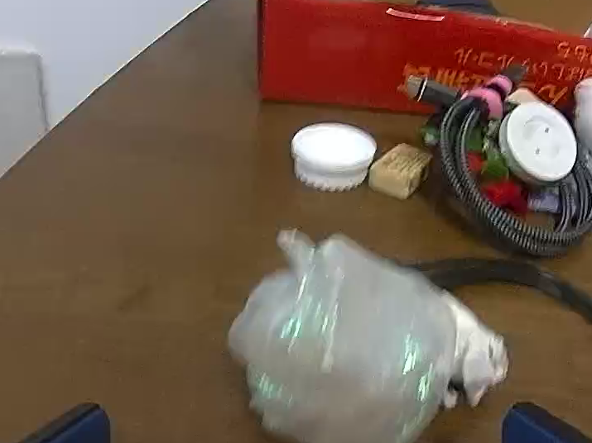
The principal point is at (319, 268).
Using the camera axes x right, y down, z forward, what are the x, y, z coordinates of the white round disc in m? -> (0.110, -0.056, 0.278)
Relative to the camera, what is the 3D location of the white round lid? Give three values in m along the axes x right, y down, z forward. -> (0.012, -0.049, 0.295)
